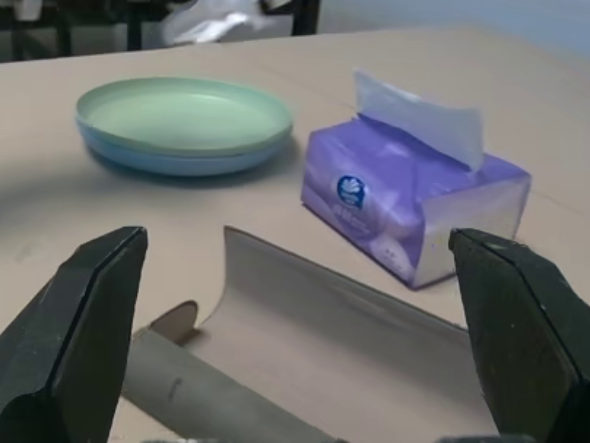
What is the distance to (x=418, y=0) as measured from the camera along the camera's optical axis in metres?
1.707

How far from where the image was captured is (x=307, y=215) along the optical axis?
1.383 ft

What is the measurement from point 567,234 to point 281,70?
43.1 centimetres

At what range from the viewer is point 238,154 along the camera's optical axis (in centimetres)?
43.3

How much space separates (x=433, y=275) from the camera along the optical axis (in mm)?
362

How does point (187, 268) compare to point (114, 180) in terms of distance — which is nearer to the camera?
point (187, 268)

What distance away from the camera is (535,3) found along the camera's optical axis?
146.5 centimetres

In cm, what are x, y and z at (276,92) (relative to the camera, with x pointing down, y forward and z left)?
(-15.2, 67.2, 2.1)

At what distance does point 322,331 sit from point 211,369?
0.066 metres

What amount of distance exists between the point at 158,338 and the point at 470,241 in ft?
0.565

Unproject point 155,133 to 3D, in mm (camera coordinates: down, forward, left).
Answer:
(-78, 495, 123)

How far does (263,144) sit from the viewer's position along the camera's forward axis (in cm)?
44.5

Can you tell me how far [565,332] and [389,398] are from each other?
19.6 centimetres

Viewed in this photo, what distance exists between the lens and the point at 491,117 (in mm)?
677

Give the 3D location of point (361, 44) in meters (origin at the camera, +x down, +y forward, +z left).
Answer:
(-0.297, 0.963, -0.111)

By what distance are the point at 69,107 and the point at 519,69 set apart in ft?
2.288

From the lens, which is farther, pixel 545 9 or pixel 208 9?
pixel 545 9

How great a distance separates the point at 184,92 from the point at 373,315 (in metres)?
0.381

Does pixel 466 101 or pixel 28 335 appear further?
pixel 466 101

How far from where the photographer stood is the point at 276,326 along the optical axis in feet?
0.973

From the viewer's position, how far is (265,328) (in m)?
0.297

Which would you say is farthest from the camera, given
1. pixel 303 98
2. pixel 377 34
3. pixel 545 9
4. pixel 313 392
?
pixel 545 9

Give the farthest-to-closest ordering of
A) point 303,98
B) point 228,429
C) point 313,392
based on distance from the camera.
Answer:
1. point 303,98
2. point 313,392
3. point 228,429
